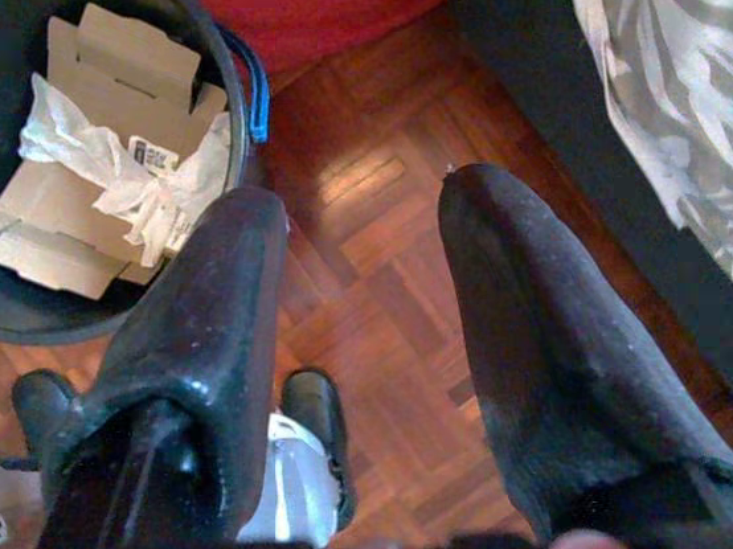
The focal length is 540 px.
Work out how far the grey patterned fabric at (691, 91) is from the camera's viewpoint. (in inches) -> 13.8 in.
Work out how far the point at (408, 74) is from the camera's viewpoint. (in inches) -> 25.0 in.
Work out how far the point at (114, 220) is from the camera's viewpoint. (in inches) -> 20.3 in.
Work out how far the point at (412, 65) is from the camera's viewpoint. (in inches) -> 25.0 in.
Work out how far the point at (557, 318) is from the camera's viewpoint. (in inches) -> 2.4 in.
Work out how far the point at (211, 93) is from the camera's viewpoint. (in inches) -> 19.1 in.
